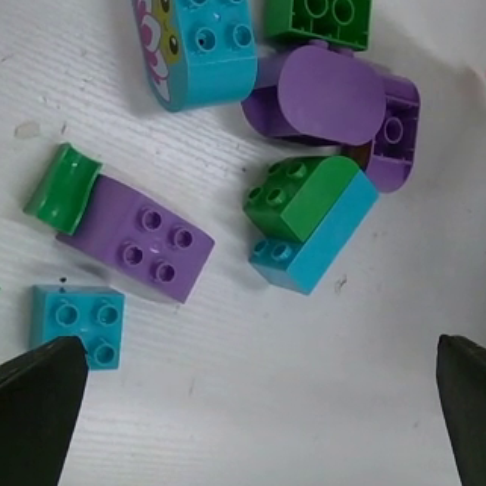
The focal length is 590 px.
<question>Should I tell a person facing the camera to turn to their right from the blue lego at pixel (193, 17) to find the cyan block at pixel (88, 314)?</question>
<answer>yes</answer>
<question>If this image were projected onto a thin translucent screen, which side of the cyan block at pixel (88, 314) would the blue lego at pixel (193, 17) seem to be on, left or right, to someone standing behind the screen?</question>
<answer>left</answer>
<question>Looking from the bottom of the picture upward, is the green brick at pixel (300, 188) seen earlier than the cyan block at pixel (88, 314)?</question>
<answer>no</answer>
